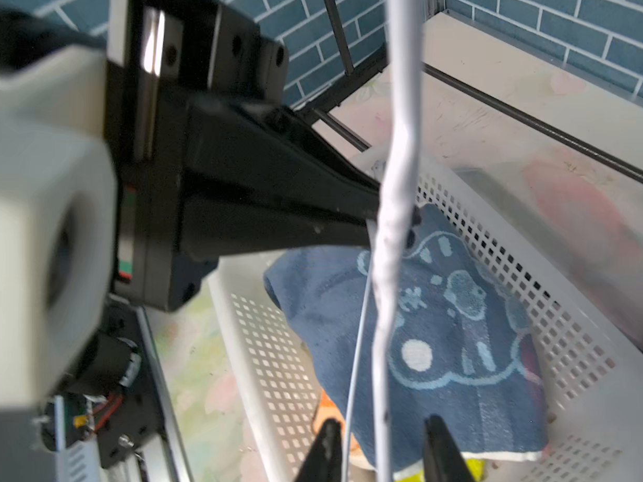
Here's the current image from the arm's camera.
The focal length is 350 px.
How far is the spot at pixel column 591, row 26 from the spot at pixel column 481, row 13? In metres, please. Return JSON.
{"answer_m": 0.222}
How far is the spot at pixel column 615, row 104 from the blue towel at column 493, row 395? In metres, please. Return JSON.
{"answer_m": 0.446}
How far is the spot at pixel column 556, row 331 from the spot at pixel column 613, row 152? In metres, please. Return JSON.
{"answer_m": 0.292}
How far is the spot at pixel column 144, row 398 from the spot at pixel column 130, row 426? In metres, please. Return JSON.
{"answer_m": 0.028}
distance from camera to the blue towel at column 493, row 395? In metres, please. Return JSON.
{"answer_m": 0.269}
